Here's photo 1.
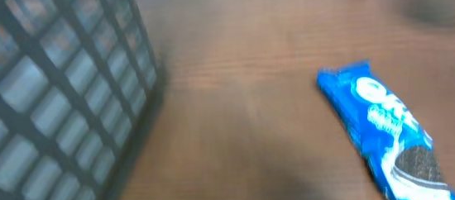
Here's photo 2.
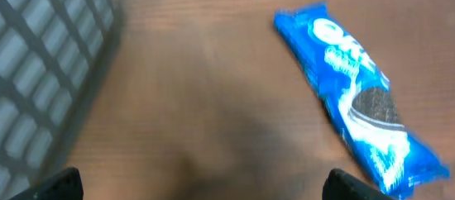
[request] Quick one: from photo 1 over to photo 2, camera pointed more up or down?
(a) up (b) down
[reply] (b) down
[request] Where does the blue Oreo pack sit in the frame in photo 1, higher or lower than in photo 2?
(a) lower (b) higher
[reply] (a) lower
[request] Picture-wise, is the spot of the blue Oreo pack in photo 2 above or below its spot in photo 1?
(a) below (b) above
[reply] (b) above
